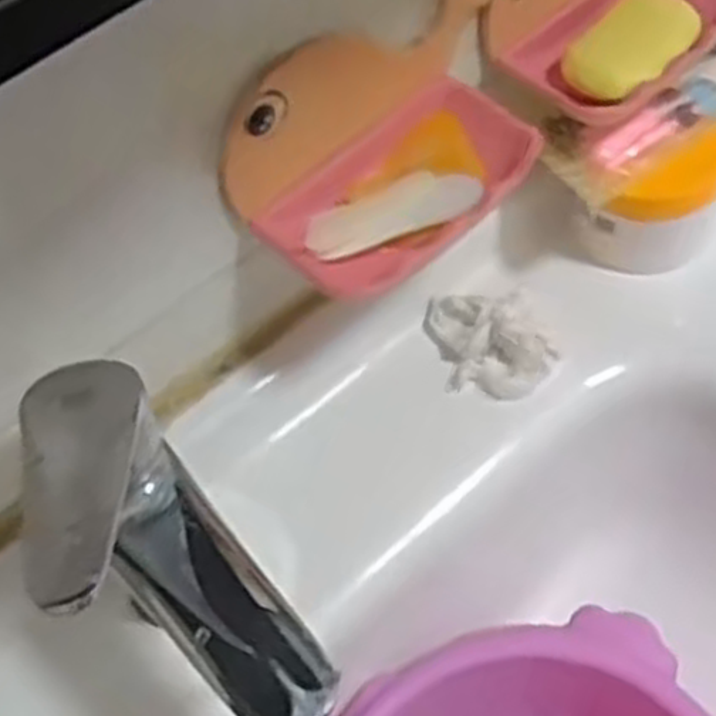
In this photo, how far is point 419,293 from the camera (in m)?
0.580

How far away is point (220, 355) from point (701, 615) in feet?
0.937

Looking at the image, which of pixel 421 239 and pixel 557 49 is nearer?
pixel 421 239

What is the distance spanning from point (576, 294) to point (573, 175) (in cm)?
8.0

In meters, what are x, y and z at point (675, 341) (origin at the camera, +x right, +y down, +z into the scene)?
(0.176, -0.009, 0.586)

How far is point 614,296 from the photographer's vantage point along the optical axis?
0.587m

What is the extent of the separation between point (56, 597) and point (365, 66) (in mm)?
283

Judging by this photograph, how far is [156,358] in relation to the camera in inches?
20.03

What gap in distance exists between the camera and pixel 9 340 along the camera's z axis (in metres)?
0.485

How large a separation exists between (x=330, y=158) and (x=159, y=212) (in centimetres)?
8.1

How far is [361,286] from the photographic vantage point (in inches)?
18.42

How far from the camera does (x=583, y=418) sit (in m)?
0.576

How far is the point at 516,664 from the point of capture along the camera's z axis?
0.515 meters

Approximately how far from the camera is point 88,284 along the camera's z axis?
49.2cm

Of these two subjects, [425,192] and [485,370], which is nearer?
[425,192]

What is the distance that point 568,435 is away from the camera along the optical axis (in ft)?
1.902

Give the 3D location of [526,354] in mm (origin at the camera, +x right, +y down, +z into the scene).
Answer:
(86, -2, 546)

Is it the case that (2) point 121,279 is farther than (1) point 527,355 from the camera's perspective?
No

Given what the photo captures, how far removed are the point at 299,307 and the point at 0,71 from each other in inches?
12.05

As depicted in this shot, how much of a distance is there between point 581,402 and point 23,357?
28.2 cm

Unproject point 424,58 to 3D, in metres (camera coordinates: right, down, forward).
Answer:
(0.031, -0.137, 0.497)
